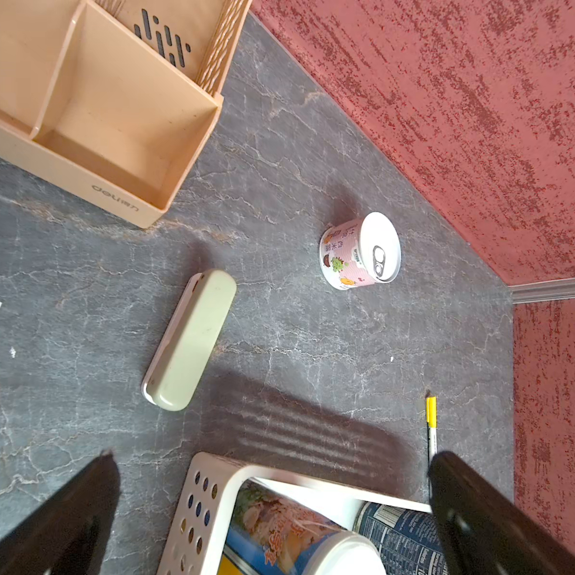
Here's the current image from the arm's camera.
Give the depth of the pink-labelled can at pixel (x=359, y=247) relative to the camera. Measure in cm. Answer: 34.2
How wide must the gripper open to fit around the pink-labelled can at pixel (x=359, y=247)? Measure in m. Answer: 0.095
